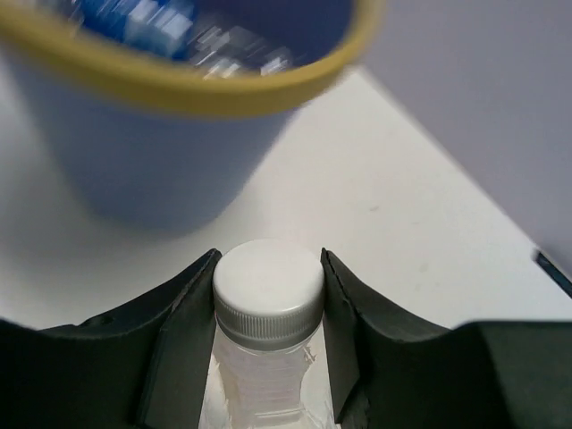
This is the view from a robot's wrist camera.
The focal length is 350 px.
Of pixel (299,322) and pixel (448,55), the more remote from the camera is pixel (448,55).
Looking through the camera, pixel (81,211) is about 36.2 cm away.
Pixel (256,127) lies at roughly 21.3 cm from the camera.
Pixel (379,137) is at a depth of 56.6 cm.
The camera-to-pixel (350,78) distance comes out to 59.2 cm.
